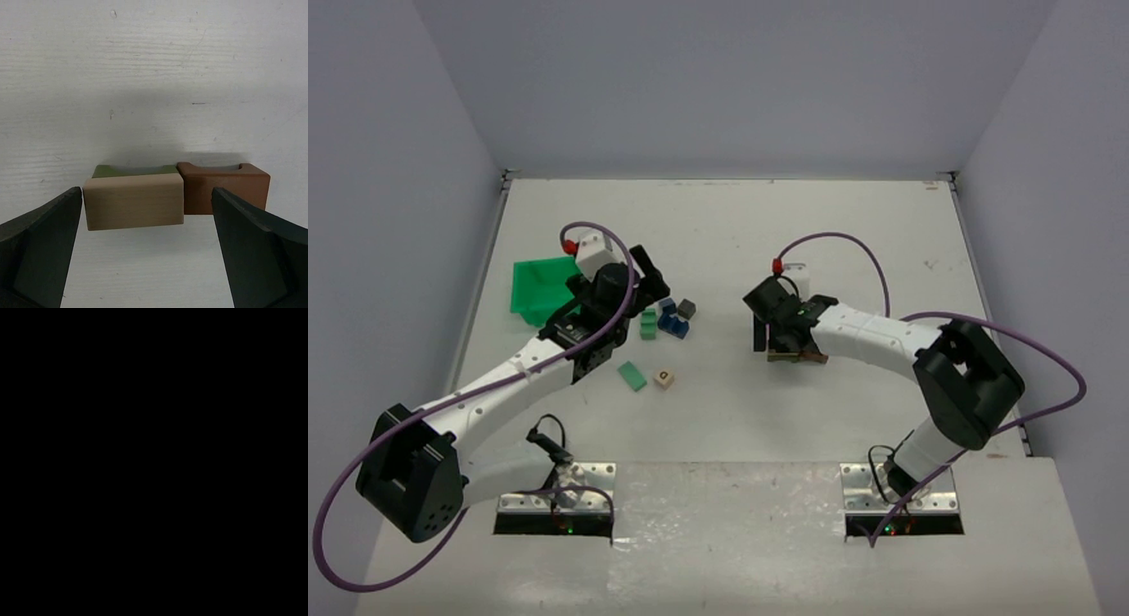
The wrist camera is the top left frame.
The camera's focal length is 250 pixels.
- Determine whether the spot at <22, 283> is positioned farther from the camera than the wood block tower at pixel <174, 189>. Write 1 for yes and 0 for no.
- 0
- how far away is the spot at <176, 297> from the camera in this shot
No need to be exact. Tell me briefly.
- 9 in, roughly.
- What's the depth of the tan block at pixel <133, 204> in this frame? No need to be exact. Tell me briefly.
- 6 in from the camera.
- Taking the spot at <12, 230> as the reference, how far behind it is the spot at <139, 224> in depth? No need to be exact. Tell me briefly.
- The gap is 3 in.
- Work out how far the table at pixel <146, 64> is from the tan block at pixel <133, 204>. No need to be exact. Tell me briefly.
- Roughly 4 in in a straight line.
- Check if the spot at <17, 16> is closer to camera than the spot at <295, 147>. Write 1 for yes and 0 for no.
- 1
